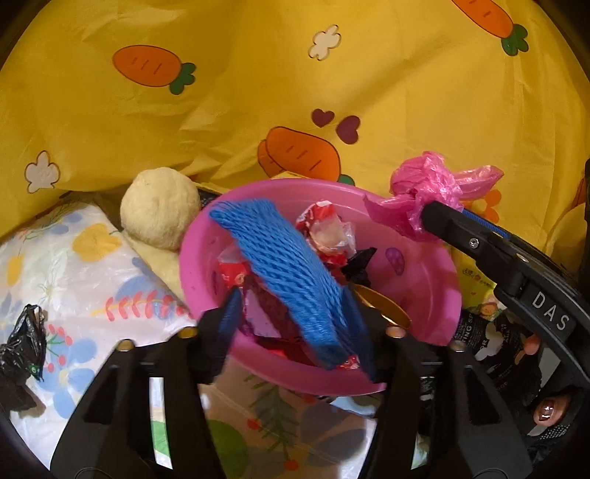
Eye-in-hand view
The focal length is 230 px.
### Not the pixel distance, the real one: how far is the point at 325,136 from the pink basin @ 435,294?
29.4 cm

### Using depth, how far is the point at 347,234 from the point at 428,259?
9.1 cm

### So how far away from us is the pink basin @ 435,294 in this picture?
16.4 cm

